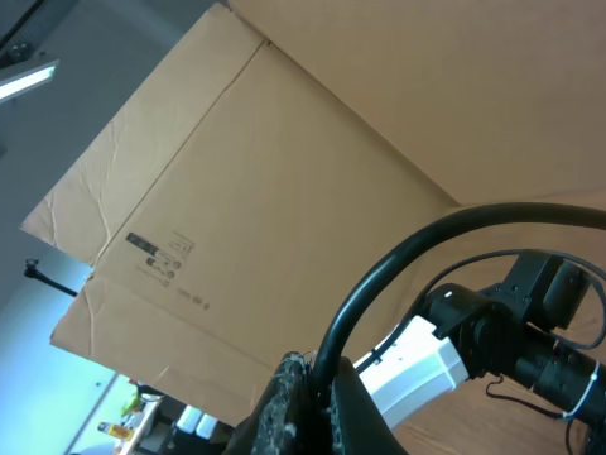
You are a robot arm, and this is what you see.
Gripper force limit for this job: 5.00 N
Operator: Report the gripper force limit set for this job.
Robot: 5.00 N
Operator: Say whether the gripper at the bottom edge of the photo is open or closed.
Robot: It looks closed
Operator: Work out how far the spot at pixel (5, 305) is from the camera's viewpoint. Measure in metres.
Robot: 2.82 m
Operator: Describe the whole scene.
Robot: Large sheets of brown cardboard fill most of the tilted view, with a black and white robot arm and dark cables at the lower right. A dark gripper and a thick curved black cable are at the bottom. Part of a room with a ceiling light and some cluttered items shows along the left side.
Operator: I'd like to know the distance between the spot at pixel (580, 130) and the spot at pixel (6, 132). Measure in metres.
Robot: 3.34 m
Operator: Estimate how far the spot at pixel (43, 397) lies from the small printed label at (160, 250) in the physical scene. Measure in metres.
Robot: 2.71 m
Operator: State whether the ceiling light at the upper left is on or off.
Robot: The ceiling light is on.
